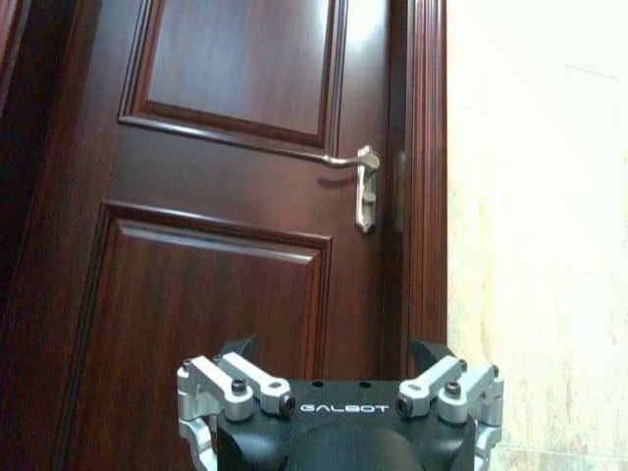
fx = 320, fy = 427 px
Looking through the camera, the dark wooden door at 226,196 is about 0.65 m away.
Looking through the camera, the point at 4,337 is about 0.54 m away.
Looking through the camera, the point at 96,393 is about 0.56 m away.
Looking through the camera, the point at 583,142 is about 0.69 m away.
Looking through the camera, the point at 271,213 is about 0.66 m away.
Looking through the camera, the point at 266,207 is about 0.66 m away.
